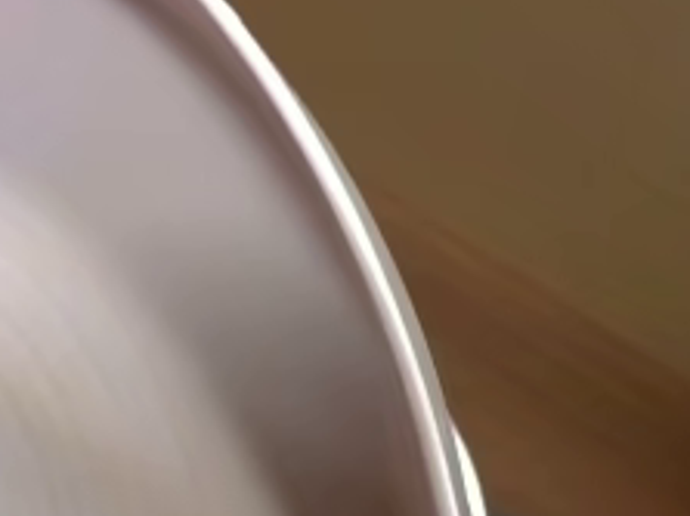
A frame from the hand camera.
Q1. How far away from the viewer does pixel 688,400 sit? [millimetres] Return JSON.
A1. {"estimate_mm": 767}

Q2. Say the depth of pixel 669,443. [millimetres] Return JSON.
A2. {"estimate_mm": 711}

Q3. How far is pixel 651,471 from where the picture was taken? [millimetres] Return JSON.
A3. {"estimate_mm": 674}

Q4. Say which is more distant from the camera: pixel 583,162 or pixel 116,477. Return JSON.
A4. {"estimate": "pixel 583,162"}

Q5. Determine whether pixel 425,319 is positioned at a distance of less than 400 mm from the camera. Return JSON.
A5. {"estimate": false}

Q6. Check: pixel 589,406 nearer than 1000 mm to camera? Return JSON.
A6. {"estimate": true}

Q7. how far apart pixel 589,406 and pixel 651,471
[millimetres] Return JSON.
A7. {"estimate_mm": 62}

